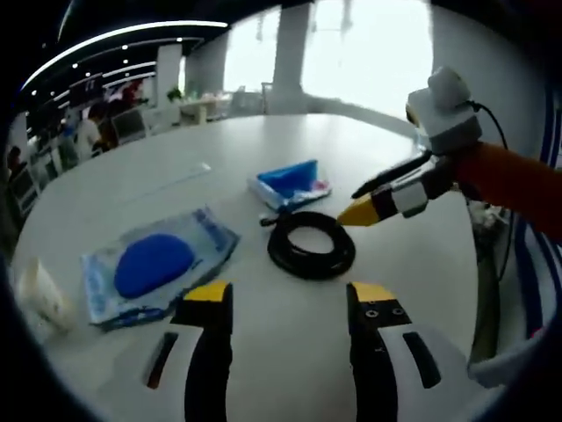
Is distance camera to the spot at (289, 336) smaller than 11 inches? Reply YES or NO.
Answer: YES.
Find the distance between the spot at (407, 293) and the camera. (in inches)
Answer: About 7.0 inches.
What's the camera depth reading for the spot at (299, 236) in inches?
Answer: About 9.8 inches.
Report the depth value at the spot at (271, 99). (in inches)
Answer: About 46.2 inches.
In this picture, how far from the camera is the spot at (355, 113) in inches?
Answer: About 75.3 inches.
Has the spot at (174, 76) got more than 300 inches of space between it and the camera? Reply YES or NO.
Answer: NO.
